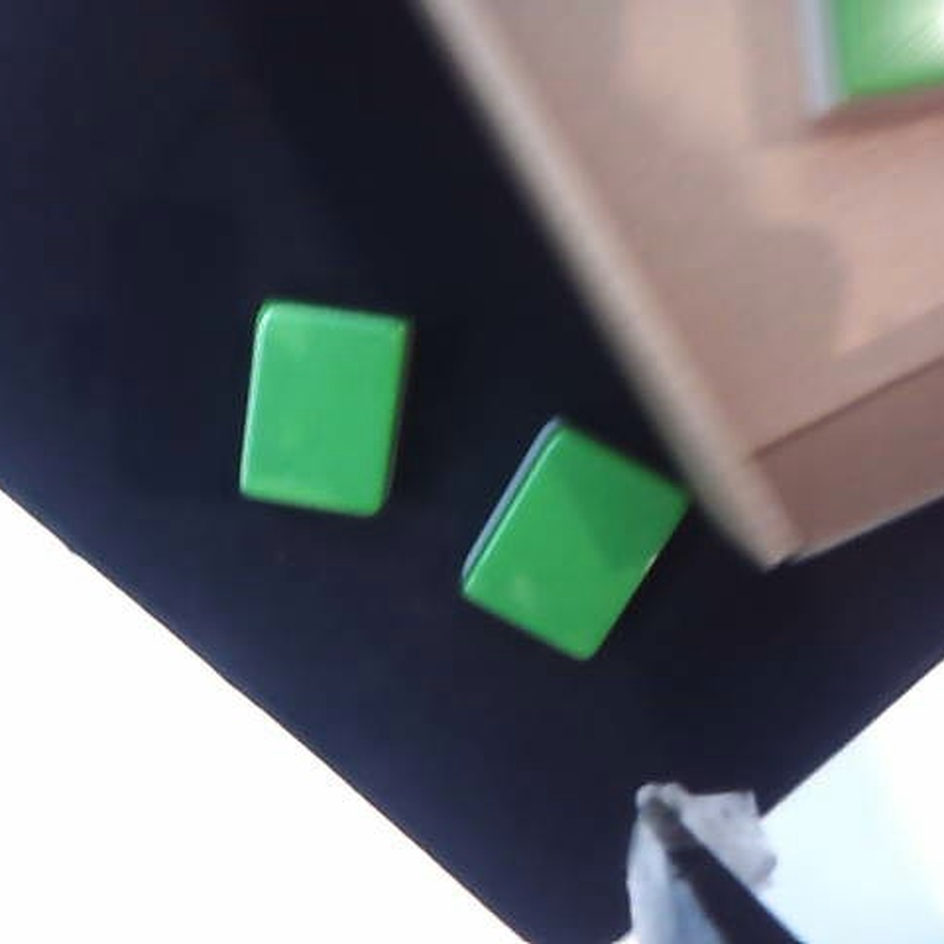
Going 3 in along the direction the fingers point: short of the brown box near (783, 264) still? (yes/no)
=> Yes.
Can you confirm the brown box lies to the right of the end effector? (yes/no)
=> Yes.
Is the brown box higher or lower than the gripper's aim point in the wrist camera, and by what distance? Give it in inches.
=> Up by 0.9 in.
